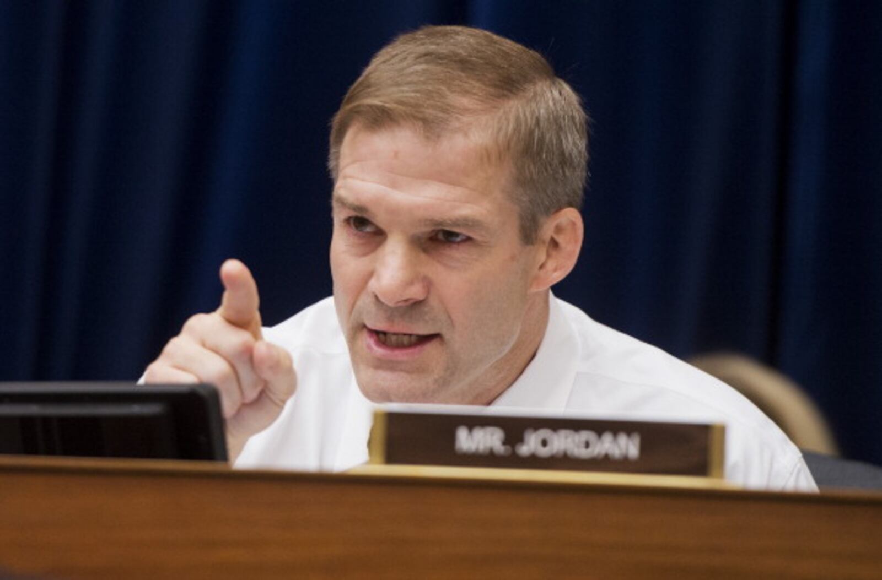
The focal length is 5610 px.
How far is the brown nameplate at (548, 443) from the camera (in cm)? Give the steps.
Opposite edges: (369, 434), (726, 448)
Physical size ~ 21.2 cm
Size in the image = sqrt((726 - 369)**2 + (448 - 434)**2) = 357 px
Depth = focal length * physical size / size in the image = 5610 * 21.2 / 357 = 333.1 cm
